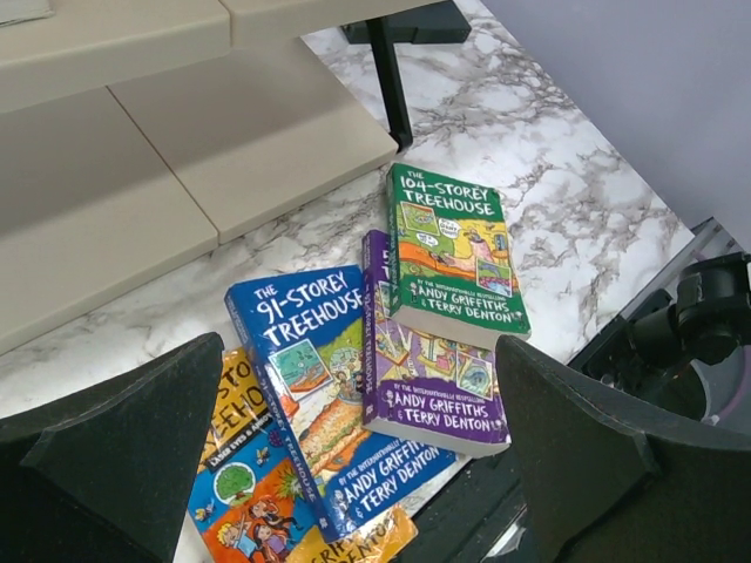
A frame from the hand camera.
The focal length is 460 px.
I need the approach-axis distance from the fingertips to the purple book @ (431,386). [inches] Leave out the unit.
3.9
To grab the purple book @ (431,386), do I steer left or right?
right
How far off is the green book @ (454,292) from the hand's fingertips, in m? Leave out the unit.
0.279
